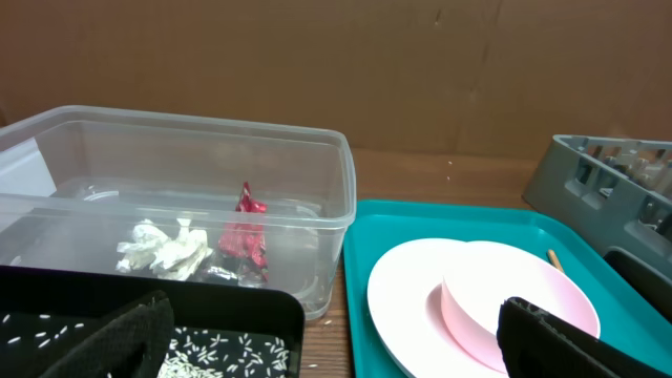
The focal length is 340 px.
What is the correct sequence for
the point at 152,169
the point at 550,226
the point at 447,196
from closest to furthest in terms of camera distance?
the point at 152,169 < the point at 550,226 < the point at 447,196

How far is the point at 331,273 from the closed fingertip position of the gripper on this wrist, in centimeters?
17.6

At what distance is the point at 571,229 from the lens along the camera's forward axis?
0.453m

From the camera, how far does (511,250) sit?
1.053 feet

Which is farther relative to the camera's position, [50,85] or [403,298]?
[50,85]

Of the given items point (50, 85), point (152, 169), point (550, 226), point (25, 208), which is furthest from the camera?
point (50, 85)

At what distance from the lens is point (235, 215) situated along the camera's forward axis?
0.236m

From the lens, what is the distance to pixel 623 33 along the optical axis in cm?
56.7

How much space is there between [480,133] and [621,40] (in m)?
0.268

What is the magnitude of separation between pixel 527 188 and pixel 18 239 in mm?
608

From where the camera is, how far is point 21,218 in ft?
0.758

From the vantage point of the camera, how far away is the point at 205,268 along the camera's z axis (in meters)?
0.258

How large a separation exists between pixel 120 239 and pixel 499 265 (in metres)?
0.324

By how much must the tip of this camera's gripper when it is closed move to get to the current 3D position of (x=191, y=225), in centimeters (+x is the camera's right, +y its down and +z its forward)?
(-10.0, -0.9, 14.0)

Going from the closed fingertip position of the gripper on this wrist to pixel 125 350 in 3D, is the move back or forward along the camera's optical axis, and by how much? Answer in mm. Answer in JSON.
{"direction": "back", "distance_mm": 20}

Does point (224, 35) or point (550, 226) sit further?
point (224, 35)

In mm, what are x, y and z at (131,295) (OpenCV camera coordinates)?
(-154, 79, 253)

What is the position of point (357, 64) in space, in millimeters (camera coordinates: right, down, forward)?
(33, -205, 557)

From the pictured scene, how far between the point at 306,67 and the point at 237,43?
11.1cm

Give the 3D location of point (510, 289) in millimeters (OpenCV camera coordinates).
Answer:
(162, 92, 316)

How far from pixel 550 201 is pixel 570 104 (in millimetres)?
249

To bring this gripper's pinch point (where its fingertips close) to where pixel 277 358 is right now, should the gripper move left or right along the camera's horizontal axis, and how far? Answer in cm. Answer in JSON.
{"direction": "left", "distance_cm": 4.3}

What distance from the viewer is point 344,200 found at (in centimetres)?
27.5

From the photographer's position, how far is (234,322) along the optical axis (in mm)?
264

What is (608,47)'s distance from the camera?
577 mm

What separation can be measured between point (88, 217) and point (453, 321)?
28.0cm

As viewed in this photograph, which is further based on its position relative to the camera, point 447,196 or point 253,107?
point 253,107
